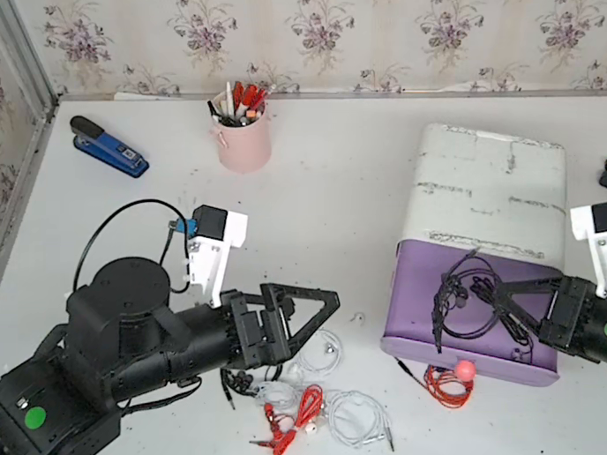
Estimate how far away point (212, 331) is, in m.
0.55
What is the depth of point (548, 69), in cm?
124.3
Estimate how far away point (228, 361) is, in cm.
56.0
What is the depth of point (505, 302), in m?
0.64
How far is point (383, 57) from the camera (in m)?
1.21
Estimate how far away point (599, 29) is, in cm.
117.3
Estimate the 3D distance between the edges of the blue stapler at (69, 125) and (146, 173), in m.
0.17
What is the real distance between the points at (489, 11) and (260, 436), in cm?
78.5
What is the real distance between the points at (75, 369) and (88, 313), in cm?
7.3
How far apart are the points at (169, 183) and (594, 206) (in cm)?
72.9
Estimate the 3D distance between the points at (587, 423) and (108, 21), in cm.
98.2
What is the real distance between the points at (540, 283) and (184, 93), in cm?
84.6
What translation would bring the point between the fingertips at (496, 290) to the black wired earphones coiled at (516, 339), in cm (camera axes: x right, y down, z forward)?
5.4, 8.2, 11.6
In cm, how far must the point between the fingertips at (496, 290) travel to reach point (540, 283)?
5.2
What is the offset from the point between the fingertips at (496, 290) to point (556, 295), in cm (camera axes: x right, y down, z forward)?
4.1, -0.7, -5.7
